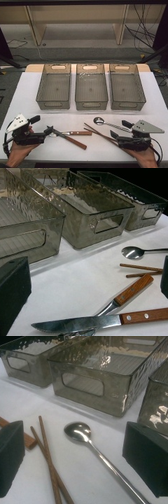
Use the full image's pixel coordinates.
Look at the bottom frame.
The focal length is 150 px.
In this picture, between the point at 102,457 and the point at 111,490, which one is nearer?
the point at 111,490

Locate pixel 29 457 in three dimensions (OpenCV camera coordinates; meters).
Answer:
(-0.076, 0.053, 0.206)

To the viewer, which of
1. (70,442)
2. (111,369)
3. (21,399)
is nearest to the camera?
(70,442)

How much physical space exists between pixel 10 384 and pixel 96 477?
1.017ft

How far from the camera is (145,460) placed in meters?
0.082

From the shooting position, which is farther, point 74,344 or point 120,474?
point 74,344

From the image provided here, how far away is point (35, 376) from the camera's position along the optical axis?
32.5 cm

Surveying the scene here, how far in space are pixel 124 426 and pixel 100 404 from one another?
2.08 inches

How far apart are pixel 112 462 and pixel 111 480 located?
0.025 meters

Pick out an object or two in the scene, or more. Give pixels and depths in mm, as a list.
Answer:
- spoon (78, 431): 240 mm

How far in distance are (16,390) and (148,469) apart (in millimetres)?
336

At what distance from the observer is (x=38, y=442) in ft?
0.732

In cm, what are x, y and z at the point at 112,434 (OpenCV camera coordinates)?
(4.1, 2.1, 23.7)

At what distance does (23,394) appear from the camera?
32.6 centimetres

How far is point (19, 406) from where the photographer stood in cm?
29.4

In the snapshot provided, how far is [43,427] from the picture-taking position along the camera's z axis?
0.241 metres

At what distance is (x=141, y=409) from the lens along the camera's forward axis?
230 millimetres

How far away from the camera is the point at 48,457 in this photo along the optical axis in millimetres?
200
